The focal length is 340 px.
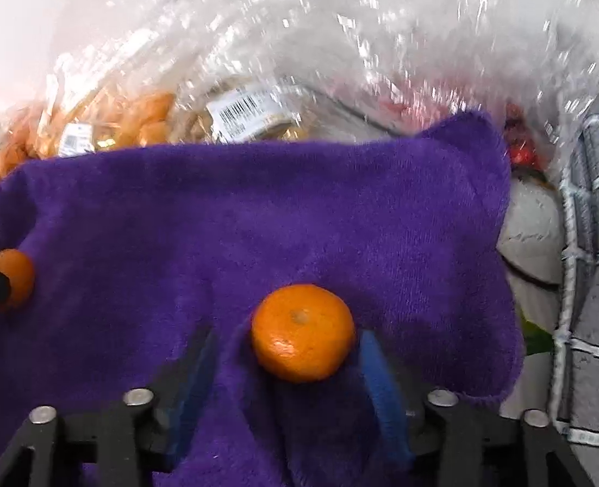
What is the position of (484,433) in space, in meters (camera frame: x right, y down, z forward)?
(0.044, 0.044, 0.061)

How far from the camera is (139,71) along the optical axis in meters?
0.232

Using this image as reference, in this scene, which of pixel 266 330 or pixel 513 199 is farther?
pixel 513 199

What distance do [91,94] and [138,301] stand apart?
0.689ft

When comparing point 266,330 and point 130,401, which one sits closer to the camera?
point 130,401

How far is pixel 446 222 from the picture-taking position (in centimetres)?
14.8

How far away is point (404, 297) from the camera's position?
14.8cm

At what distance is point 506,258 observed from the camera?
162 mm

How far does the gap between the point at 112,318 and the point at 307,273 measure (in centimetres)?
10.7

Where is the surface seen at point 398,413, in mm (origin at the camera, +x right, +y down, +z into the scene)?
(24, 40, 69)

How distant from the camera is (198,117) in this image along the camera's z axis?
20.7cm

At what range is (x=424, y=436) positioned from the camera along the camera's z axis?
0.061 metres

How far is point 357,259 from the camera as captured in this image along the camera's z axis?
0.164 meters

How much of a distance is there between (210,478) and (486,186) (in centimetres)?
18.5

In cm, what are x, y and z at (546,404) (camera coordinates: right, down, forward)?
(10.9, 7.0, 10.4)

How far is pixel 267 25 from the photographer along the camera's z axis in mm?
196

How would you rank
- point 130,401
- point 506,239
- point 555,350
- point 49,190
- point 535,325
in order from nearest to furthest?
point 130,401
point 555,350
point 535,325
point 506,239
point 49,190

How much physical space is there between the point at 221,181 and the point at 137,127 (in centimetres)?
9.6

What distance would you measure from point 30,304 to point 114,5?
250 millimetres

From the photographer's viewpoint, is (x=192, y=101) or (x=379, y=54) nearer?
(x=379, y=54)

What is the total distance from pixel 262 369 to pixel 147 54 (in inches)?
10.20

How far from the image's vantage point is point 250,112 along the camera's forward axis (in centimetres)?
20.2

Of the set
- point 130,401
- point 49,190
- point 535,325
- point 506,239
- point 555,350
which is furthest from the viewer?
point 49,190
